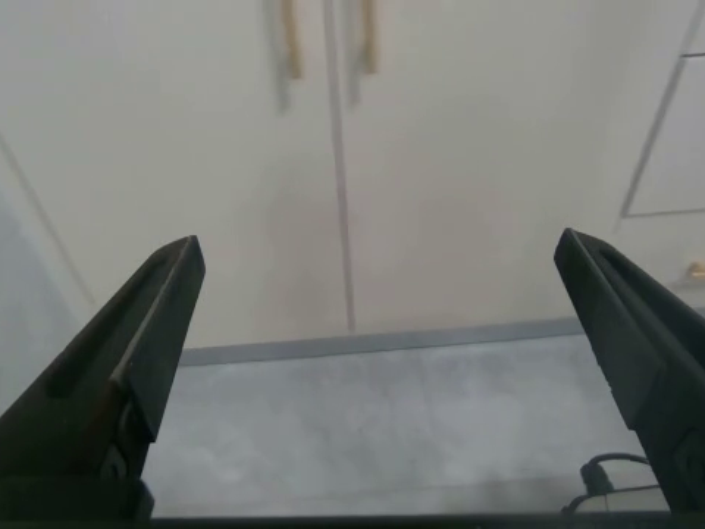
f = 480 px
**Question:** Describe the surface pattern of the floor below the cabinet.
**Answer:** Mottled, cloudy grey

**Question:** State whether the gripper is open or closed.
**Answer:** The gripper is open, with its two jaws spread wide apart.

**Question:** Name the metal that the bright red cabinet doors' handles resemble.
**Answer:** The doors are off-white, not red; the handles look like brass.

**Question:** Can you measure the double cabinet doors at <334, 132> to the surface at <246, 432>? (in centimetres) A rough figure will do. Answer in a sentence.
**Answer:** The double cabinet doors at <334, 132> and the surface at <246, 432> sit about 51 centimeters from each other.

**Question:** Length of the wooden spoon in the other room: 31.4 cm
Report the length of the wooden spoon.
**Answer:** The wooden spoon is 31.4 cm long.

